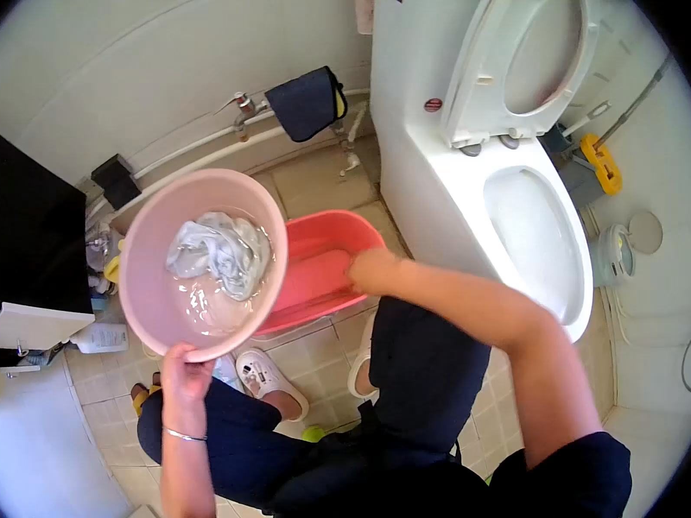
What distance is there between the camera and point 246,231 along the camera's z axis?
0.459 metres

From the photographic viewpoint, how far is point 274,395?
22.84 inches

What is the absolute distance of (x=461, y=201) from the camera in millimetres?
424

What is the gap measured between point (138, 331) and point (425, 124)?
0.613 meters

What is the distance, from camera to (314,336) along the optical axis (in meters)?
0.730

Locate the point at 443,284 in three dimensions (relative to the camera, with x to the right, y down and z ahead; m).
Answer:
(0.125, 0.031, 0.321)

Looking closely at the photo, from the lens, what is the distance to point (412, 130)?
0.450 metres

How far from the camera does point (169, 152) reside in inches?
19.68

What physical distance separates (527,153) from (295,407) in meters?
0.849

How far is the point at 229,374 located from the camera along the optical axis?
63.9 centimetres

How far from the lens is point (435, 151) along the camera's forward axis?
1.467ft

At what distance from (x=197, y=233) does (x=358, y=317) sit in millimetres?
494

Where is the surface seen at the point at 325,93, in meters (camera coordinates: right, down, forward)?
(-0.034, -0.319, 0.438)

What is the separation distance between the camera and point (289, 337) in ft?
2.327

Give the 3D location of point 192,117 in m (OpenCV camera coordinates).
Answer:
(-0.345, -0.332, 0.474)
